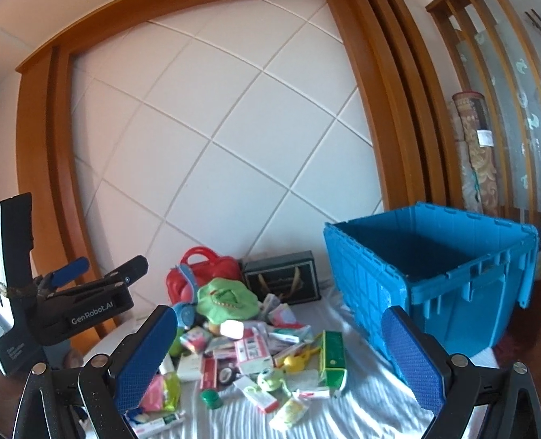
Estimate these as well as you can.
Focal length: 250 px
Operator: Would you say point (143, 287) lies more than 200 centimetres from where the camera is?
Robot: no
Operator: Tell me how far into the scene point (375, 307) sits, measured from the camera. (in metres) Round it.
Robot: about 0.43 metres
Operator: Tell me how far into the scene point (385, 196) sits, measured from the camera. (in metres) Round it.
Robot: about 1.06 metres
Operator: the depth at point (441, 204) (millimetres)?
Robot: about 1040 millimetres
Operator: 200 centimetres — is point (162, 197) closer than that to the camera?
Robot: yes
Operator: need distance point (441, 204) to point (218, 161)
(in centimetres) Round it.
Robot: about 110 centimetres
